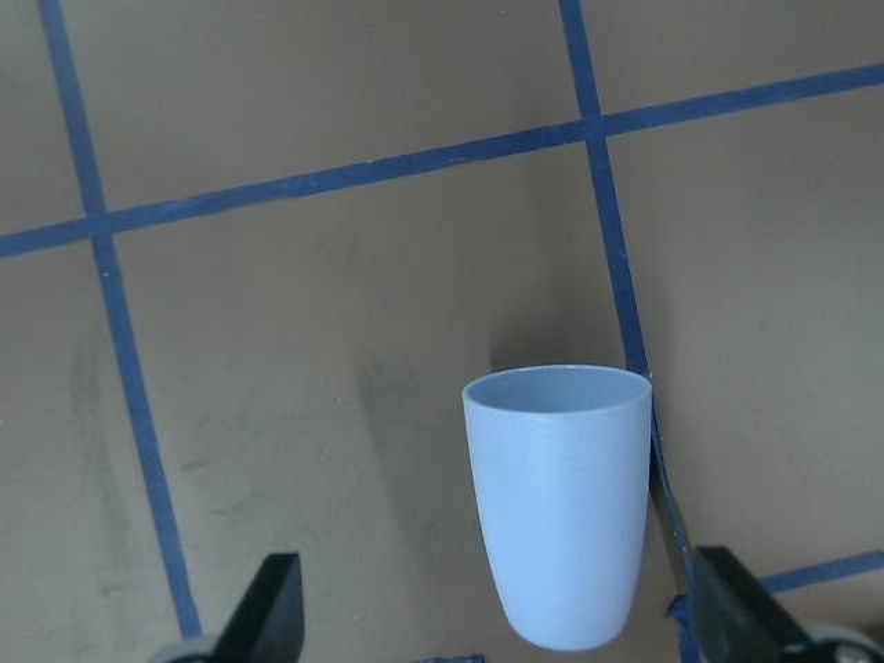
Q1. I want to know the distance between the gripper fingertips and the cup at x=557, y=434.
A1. 8.3 cm

